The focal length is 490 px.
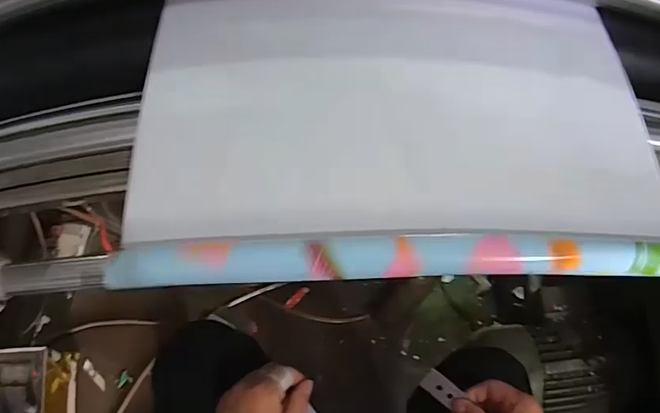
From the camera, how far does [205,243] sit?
0.31 meters

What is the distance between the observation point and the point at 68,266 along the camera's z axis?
0.31m

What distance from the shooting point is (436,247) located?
1.042 ft

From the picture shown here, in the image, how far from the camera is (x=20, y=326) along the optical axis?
35.84 inches

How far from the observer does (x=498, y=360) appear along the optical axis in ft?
1.68

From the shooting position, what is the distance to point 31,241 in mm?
975

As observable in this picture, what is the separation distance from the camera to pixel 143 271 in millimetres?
309

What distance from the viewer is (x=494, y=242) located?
32.0 centimetres
